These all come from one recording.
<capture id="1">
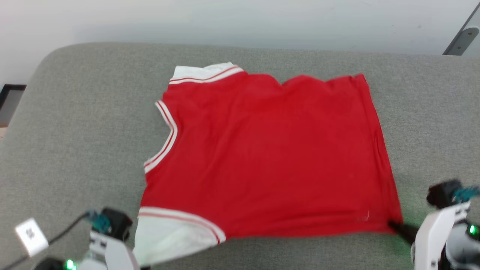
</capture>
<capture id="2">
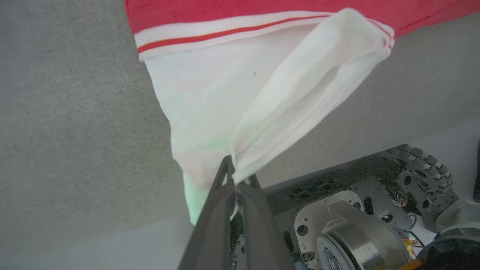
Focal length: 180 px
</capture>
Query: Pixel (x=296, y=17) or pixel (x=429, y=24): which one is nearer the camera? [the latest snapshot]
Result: Of pixel (x=296, y=17) and pixel (x=429, y=24), the lower depth value goes to pixel (x=296, y=17).
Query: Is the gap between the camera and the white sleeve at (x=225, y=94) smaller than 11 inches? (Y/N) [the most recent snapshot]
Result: Y
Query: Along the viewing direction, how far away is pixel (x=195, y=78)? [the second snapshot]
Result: In camera coordinates, pixel (x=195, y=78) has a depth of 5.7 inches.
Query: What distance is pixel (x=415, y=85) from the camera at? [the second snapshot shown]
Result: The depth of pixel (x=415, y=85) is 7.4 inches.
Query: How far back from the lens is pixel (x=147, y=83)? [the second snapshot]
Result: The camera is separated from pixel (x=147, y=83) by 6.3 inches.
